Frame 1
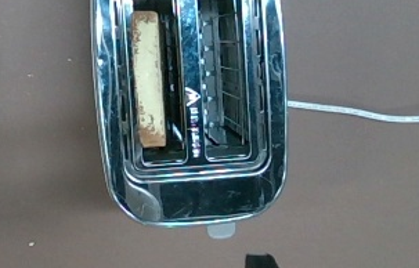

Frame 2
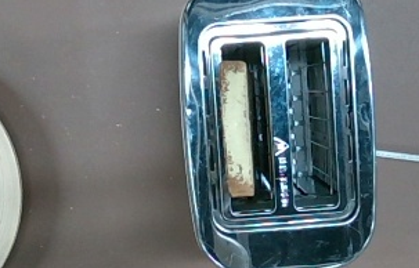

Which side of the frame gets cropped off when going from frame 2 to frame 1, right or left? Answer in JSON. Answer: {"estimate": "left"}
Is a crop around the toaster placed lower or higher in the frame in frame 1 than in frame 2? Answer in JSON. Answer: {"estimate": "higher"}
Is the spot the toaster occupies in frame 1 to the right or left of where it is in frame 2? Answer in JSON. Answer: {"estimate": "left"}
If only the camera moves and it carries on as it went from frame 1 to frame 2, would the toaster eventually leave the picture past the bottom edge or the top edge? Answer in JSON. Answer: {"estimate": "the bottom edge"}
